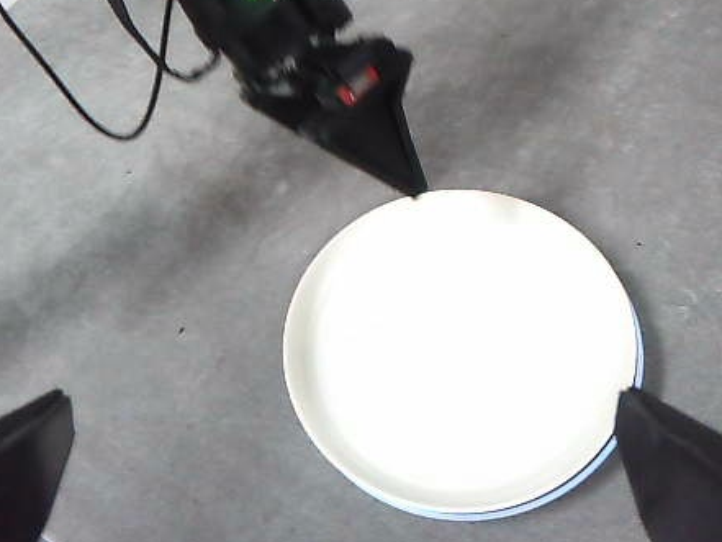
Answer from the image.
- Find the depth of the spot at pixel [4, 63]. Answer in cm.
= 76.1
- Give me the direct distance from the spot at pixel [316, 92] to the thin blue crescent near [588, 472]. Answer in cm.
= 24.3
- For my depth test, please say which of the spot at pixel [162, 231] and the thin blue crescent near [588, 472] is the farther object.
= spot at pixel [162, 231]
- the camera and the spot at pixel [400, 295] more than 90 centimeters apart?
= no
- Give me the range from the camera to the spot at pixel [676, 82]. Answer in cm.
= 53.4
